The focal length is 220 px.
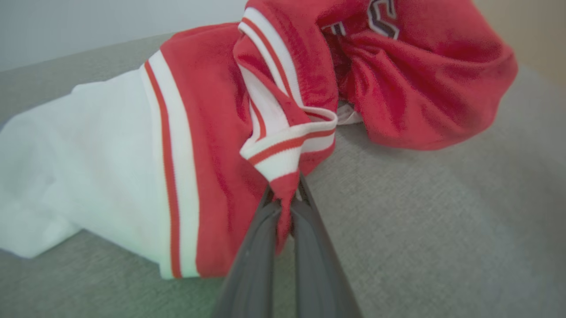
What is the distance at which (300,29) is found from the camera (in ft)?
0.393

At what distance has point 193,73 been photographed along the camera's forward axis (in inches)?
5.38

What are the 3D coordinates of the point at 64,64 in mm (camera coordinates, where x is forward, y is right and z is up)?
(172, -187, 89)

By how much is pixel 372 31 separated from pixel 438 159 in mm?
127

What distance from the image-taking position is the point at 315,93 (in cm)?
13.1

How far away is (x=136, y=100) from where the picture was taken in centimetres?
12.7

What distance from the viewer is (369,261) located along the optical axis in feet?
0.412

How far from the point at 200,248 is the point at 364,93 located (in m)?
0.136

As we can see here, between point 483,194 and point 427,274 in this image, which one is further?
point 483,194

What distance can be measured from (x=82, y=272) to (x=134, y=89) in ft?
0.342

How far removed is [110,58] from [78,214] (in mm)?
160

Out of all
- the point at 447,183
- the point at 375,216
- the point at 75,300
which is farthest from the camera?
the point at 447,183

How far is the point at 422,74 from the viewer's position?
12.6cm

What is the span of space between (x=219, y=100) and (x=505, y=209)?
0.817ft

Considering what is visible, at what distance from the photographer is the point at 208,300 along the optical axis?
0.096 meters

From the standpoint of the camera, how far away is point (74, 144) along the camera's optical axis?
0.362ft

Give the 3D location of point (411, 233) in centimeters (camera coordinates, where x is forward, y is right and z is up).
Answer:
(14.3, 8.5, -4.3)

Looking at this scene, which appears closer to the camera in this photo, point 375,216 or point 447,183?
point 375,216

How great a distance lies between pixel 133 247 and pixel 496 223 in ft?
0.828

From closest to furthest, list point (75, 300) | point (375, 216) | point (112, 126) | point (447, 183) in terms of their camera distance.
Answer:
point (75, 300) < point (112, 126) < point (375, 216) < point (447, 183)

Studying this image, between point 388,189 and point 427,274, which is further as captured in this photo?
point 388,189

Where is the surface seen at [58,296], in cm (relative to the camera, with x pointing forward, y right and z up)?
(8.4, -9.6, -5.4)

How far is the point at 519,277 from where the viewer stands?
0.146 m
